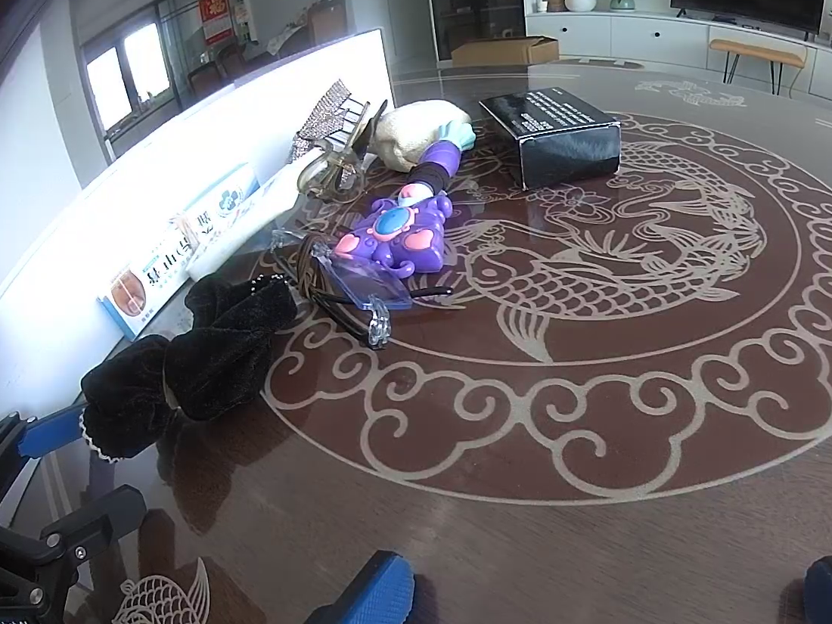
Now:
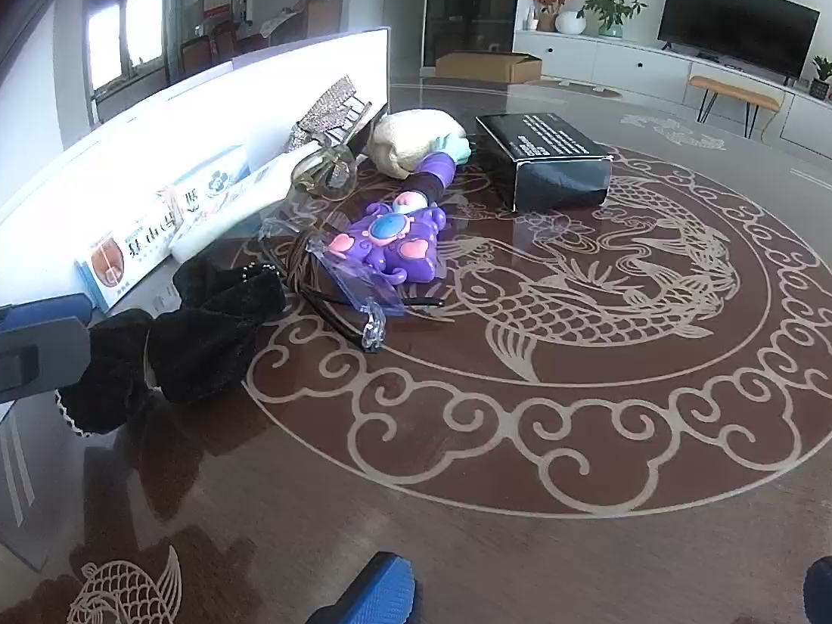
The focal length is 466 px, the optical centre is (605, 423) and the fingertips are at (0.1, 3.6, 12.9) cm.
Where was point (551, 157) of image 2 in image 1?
[554, 131]
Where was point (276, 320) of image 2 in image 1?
[289, 328]
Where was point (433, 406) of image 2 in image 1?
[443, 397]
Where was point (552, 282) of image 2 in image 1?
[565, 257]
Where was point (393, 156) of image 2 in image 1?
[398, 150]
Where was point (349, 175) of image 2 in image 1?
[356, 176]
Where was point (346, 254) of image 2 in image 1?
[352, 254]
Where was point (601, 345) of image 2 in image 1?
[618, 316]
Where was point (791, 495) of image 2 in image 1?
[830, 465]
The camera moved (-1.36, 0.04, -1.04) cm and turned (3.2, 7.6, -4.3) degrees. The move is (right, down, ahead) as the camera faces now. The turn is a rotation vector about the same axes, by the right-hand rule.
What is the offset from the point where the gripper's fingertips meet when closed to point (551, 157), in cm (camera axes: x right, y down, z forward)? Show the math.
Match in image 1: (554, 131)
Lens distortion: too large to triangulate
Estimated depth ~ 21.7 cm
Right of the camera ~ -2.9 cm
Down from the camera ~ -14.1 cm
From the fingertips = (right, down, depth) - fingertips = (-2.9, -14.1, 21.7) - (0.1, 3.6, 12.9) = (-3.0, -17.7, 8.8) cm
Would closing now pinch that exact spot? no
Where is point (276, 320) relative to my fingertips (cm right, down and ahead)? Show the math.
Match in image 1: (289, 328)
Lens distortion: too large to triangulate
Estimated depth ~ 16.2 cm
Right of the camera ~ -14.3 cm
Down from the camera ~ -4.5 cm
From the fingertips = (right, down, depth) - fingertips = (-14.3, -4.5, 16.2) - (0.1, 3.6, 12.9) = (-14.4, -8.1, 3.3) cm
Would closing now pinch that exact spot? no
